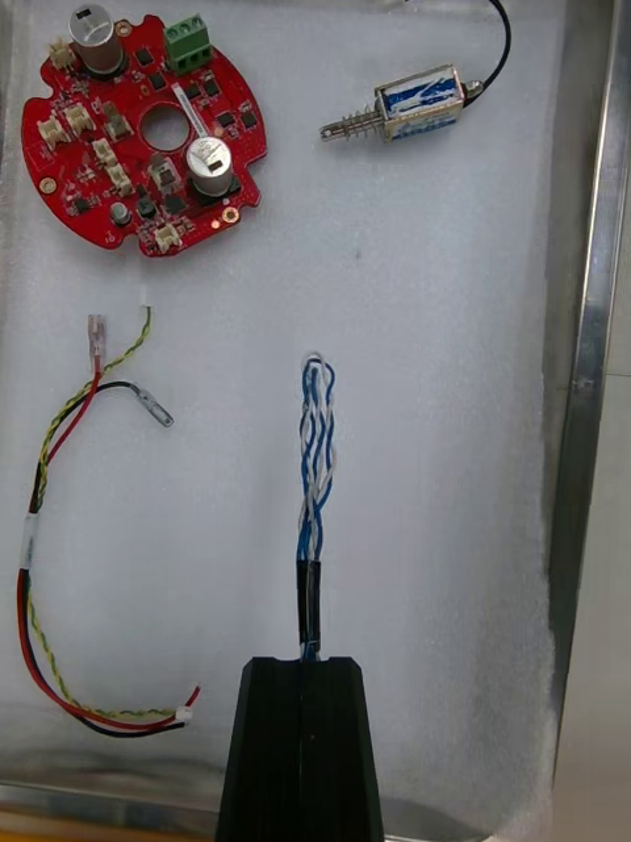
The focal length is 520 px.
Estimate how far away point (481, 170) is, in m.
0.203
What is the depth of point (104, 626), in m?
0.212
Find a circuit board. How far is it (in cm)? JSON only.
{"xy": [88, 148], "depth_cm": 19.6}
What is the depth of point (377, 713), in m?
0.207
